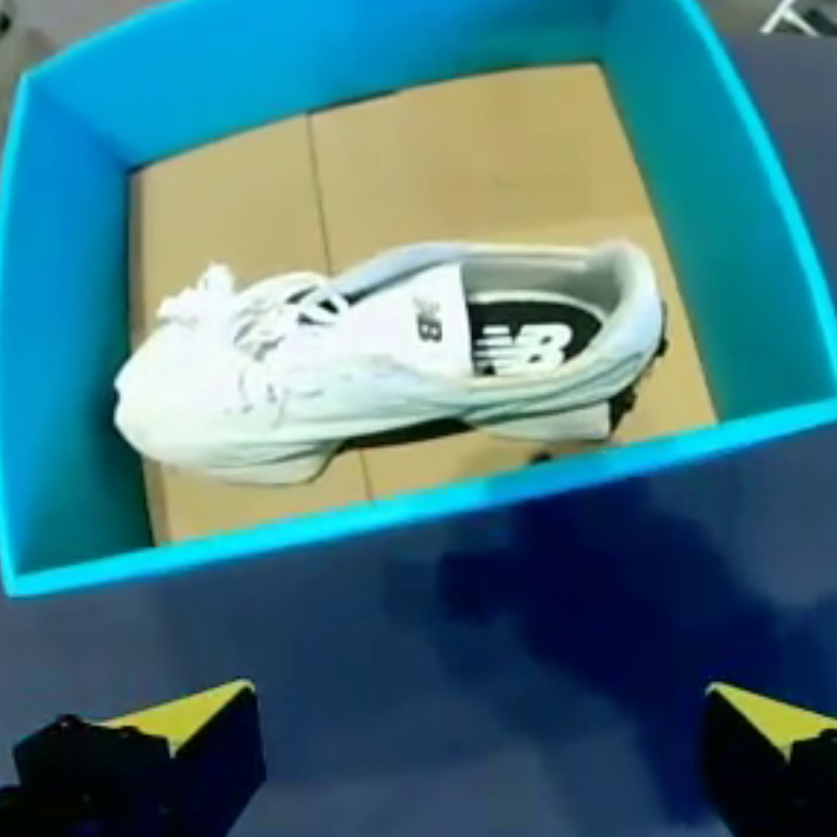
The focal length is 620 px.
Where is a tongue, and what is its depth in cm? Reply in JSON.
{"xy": [414, 320], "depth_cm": 25.4}
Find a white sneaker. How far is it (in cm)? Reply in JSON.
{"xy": [510, 338], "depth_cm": 31.2}
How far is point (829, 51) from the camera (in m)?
0.383
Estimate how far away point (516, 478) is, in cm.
21.3
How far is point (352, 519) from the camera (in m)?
0.210
